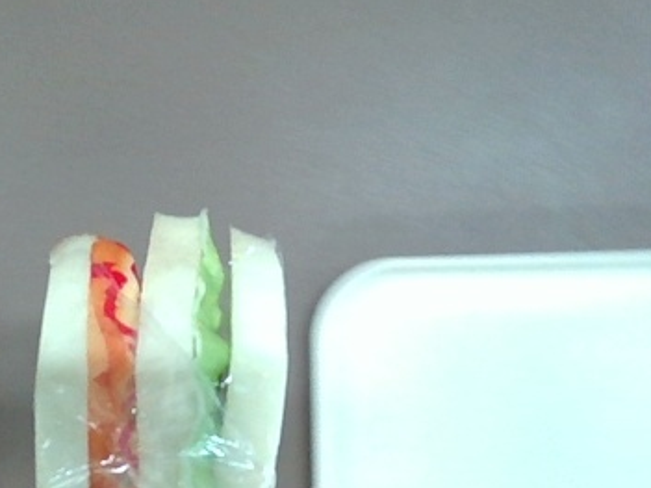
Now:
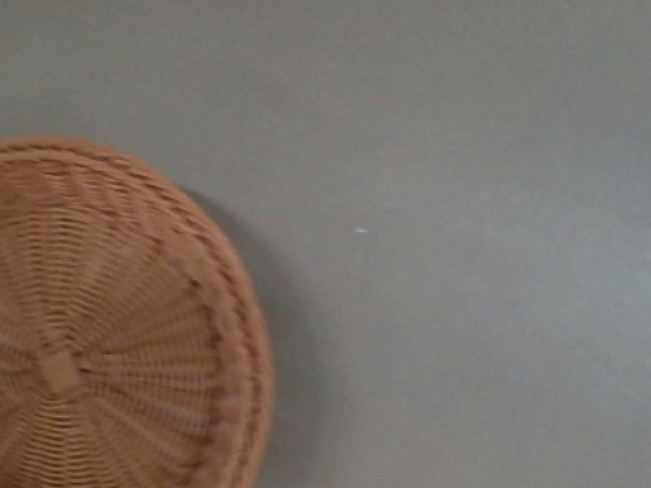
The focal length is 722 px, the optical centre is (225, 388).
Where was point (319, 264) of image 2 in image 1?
out of view
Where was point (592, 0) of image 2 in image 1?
out of view
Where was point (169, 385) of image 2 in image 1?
out of view
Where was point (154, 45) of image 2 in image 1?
out of view
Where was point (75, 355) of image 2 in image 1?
out of view
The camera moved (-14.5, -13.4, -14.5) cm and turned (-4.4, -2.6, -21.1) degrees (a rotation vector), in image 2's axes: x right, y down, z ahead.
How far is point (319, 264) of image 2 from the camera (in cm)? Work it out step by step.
In image 1: out of view, so can't triangulate
Estimated depth ≈ 45.2 cm
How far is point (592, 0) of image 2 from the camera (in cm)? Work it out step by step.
In image 1: out of view, so can't triangulate
Estimated depth ≈ 39.7 cm
